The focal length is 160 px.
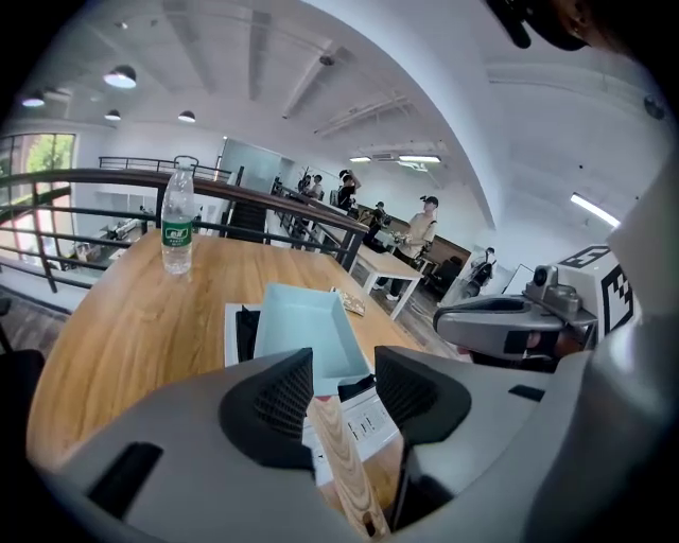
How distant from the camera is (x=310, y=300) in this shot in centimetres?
33.4

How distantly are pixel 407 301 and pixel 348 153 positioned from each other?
585.9 centimetres

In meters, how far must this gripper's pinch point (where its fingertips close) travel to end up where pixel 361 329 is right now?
0.42

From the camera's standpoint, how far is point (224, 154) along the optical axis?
3928 millimetres

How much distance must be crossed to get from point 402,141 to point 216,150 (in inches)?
222.63

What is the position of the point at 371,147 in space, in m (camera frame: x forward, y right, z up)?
(4.346, 1.018, 3.904)

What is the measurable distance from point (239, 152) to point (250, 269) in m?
6.14

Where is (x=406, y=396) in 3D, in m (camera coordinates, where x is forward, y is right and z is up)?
(0.062, 0.032, -0.061)

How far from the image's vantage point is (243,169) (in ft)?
14.29

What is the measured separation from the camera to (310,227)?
8.144ft

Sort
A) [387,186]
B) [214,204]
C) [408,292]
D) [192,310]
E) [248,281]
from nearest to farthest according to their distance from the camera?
[192,310] < [248,281] < [408,292] < [214,204] < [387,186]

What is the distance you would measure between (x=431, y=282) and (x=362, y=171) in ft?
16.03

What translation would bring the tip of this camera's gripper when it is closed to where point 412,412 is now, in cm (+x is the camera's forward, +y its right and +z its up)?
(-5.4, 2.5, -1.3)

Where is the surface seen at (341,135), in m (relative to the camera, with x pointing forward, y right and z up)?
(4.364, 0.037, 4.445)

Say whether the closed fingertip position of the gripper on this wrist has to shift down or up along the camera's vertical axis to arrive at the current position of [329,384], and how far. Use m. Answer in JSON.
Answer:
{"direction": "down", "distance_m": 0.087}

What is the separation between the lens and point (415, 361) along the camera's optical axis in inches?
2.62

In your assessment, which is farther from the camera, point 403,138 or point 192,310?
point 403,138

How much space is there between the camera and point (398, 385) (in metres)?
0.07

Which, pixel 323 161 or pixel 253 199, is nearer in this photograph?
pixel 253 199

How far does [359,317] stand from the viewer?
55.6 cm

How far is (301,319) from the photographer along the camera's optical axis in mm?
301

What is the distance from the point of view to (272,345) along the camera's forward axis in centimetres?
22.8

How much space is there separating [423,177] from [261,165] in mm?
5334

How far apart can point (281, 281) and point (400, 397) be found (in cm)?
56.0

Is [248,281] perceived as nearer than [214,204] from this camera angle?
Yes

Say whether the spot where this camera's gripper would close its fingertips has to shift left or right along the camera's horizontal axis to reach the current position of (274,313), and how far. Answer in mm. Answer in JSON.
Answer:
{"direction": "left", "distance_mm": 131}

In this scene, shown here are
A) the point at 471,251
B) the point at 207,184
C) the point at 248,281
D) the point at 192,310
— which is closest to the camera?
the point at 192,310
